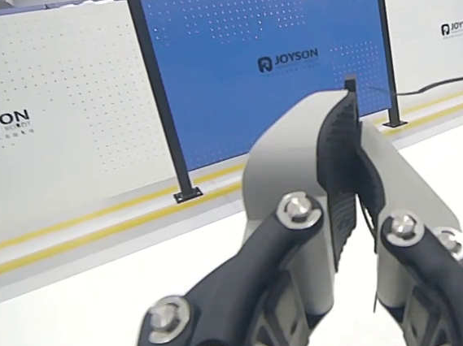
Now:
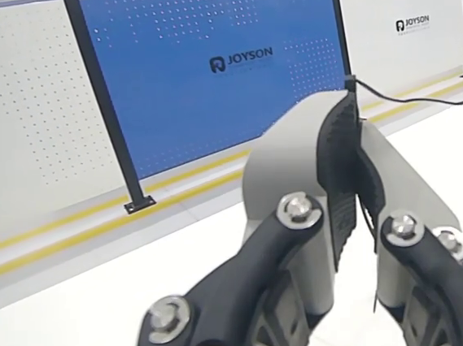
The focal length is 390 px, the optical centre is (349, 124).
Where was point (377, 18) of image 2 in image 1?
[423, 21]
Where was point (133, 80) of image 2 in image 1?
[185, 76]
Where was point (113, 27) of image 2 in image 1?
[171, 26]
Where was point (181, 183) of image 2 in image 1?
[226, 177]
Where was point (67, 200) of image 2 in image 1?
[121, 187]
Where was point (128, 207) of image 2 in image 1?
[177, 197]
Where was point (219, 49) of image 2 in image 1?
[267, 50]
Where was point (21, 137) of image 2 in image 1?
[84, 127]
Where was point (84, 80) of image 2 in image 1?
[141, 76]
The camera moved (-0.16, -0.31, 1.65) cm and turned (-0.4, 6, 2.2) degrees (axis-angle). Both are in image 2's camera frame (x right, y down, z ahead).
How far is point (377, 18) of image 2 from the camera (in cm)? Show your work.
In image 1: (423, 21)
Lens distortion: small
With the camera's turn undone = (423, 21) rotated by (0.4, -6, -2.2) degrees = (377, 18)
Parallax in x = 377 − 377 = 0 px, too small to triangulate
Depth by eye ≈ 271.1 cm
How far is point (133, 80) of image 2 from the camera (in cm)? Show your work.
In image 1: (185, 76)
Lens distortion: too large to triangulate
Depth by eye ≈ 180.0 cm
